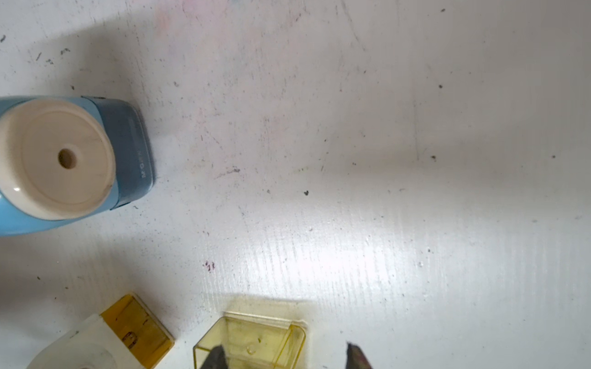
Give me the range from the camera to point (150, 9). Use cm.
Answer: 16.7 cm
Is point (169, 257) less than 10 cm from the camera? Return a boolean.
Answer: false
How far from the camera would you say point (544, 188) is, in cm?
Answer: 14.5 cm
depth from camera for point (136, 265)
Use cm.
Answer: 19.9 cm
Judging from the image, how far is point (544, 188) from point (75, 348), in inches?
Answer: 9.5 in
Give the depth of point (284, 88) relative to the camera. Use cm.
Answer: 16.0 cm
